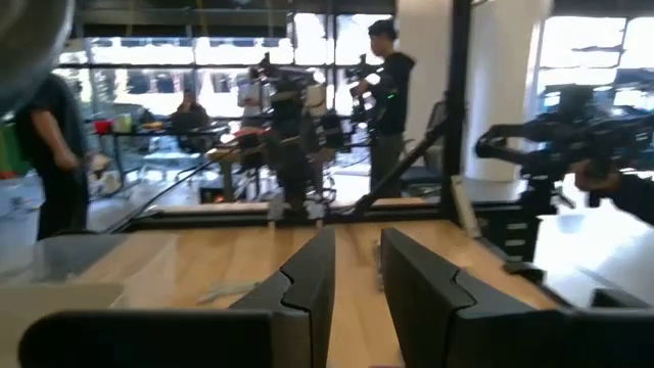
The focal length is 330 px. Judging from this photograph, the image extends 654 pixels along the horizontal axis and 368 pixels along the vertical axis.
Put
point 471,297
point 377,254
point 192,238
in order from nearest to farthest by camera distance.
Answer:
point 471,297, point 377,254, point 192,238

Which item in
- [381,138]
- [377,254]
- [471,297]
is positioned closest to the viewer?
[471,297]

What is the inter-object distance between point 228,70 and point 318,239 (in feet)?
13.835

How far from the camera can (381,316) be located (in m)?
0.428

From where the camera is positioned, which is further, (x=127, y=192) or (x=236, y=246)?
(x=127, y=192)

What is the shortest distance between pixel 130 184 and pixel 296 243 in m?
3.972

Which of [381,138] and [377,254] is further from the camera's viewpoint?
[381,138]

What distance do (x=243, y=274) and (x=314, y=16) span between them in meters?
3.935

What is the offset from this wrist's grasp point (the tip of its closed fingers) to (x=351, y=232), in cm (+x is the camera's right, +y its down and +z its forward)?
(3.6, 7.8, 59.8)

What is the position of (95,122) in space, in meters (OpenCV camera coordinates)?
(-2.676, -0.744, 3.754)

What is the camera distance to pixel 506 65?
3.684 metres

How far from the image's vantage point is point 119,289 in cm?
35.6

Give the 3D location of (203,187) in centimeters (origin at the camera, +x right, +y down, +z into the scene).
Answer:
(-96.0, 0.3, 253.2)

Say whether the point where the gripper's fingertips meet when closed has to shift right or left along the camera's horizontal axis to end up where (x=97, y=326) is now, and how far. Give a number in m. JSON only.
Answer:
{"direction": "left", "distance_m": 0.035}

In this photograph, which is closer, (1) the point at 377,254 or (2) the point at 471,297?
(2) the point at 471,297

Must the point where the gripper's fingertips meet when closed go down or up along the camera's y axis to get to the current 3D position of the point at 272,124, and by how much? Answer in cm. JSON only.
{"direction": "up", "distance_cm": 13.1}

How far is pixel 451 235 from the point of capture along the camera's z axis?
2.257ft

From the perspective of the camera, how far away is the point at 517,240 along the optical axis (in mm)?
791

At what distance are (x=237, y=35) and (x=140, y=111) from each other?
1.484 m

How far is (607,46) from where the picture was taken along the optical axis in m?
3.734

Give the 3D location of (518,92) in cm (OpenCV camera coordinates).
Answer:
(215.2, -107.5, 373.2)

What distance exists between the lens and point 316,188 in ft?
2.522

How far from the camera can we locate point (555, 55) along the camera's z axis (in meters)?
3.769

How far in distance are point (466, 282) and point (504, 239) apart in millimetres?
827

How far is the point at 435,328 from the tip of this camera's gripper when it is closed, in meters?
0.047

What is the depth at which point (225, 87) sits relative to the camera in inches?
154.68

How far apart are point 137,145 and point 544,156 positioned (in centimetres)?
414.7
